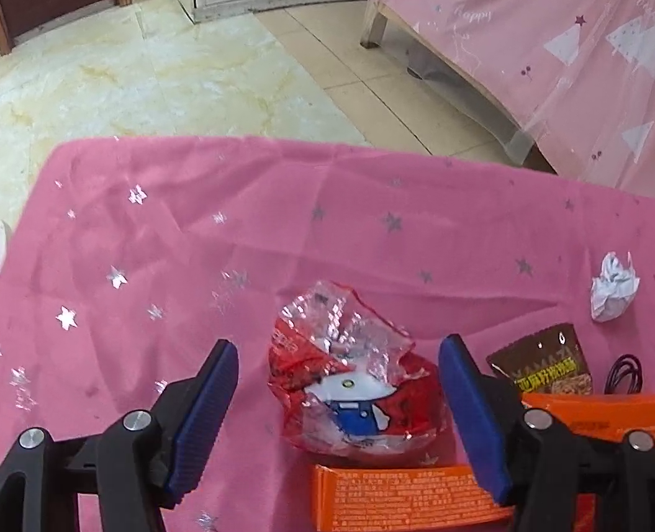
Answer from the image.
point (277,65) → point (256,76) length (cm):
13
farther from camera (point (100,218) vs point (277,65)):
point (277,65)
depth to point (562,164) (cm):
101
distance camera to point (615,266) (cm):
17
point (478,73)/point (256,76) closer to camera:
point (478,73)
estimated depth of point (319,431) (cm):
12
